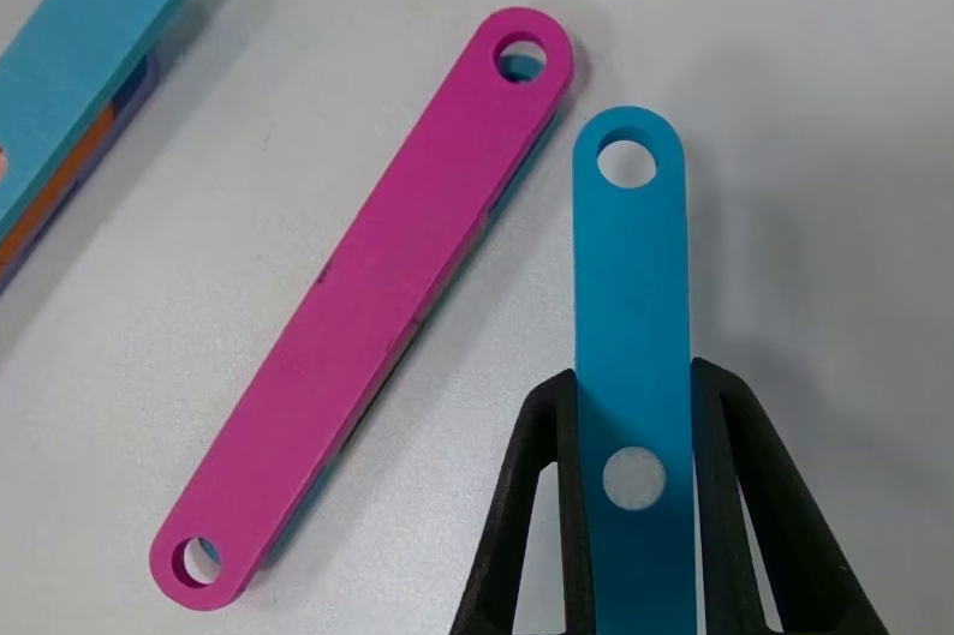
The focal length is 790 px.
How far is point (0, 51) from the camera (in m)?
0.16
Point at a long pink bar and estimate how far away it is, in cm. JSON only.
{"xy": [419, 221], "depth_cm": 14.3}
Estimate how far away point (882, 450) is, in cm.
14.9
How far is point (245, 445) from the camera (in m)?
0.15
